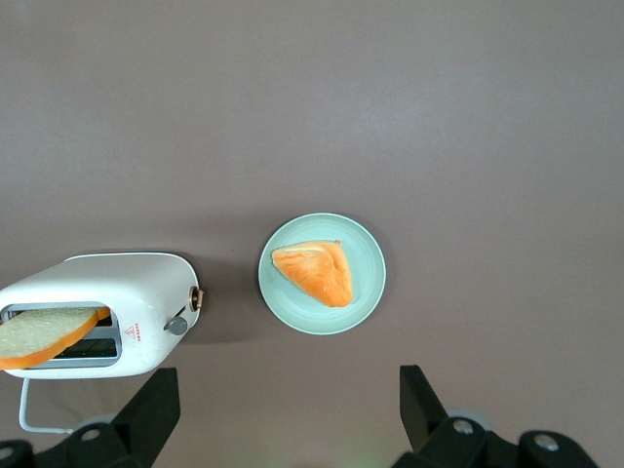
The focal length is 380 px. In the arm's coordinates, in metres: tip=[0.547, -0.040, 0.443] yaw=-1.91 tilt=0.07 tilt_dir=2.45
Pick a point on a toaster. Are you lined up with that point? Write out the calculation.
Toaster: at (150, 292)
Going straight down, the gripper lands at: (317, 215)
Gap right in the image ≈ -0.210 m
Gap up in the image ≈ -0.076 m
Image right, in the arm's axes = (cos(yaw), sin(yaw)) = (cos(-1.91), sin(-1.91)) = (-0.333, -0.943)
Image up, in the arm's axes = (-sin(yaw), cos(yaw)) = (0.943, -0.333)
Move = gap right × image right + gap up × image up = -0.210 × (-0.333, -0.943) + (-0.076) × (0.943, -0.333) = (-0.002, 0.223) m
Target = tip + move = (0.547, -0.040) + (-0.002, 0.223) = (0.545, 0.183) m
Length of the move = √((-0.002)² + 0.223²) = 0.223 m
Lined up (within 0.02 m)? 0.223 ≥ 0.02, so no
